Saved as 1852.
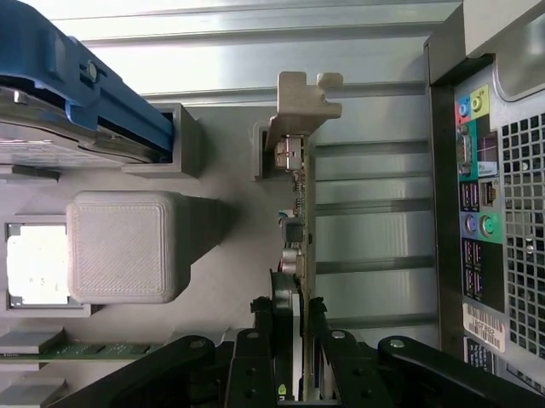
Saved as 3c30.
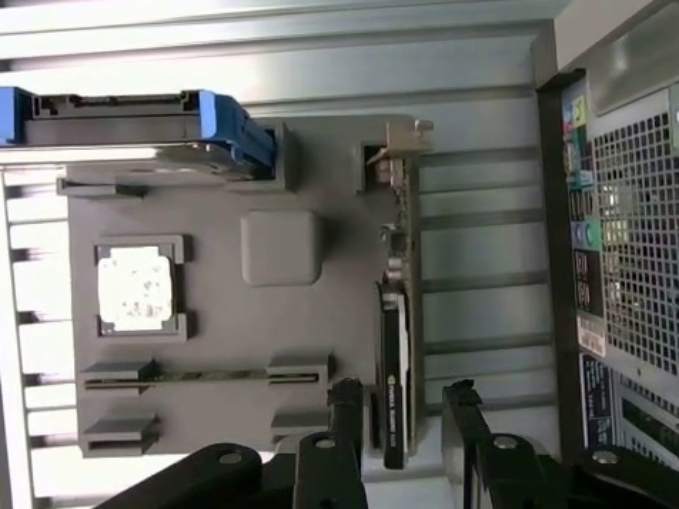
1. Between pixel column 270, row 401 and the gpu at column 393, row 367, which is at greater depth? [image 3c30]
Pixel column 270, row 401, I'd say.
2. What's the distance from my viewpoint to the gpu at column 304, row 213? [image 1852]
Around 14.7 centimeters.
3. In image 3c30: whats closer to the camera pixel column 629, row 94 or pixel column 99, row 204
Pixel column 629, row 94 is closer to the camera.
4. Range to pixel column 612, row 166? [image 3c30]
Its depth is about 27.0 centimeters.
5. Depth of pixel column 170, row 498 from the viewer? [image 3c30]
9.0 centimeters or so.
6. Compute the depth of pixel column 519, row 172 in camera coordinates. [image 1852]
Depth: 15.9 centimeters.
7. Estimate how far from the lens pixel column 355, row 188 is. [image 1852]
That's 22.7 centimeters.
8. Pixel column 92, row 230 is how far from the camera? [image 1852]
That's 8.2 centimeters.
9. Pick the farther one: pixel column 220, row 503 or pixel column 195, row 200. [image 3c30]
Looks like pixel column 195, row 200.
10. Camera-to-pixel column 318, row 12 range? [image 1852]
22.4 centimeters, roughly.
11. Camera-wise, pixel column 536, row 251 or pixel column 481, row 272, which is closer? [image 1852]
Pixel column 536, row 251 is in front.
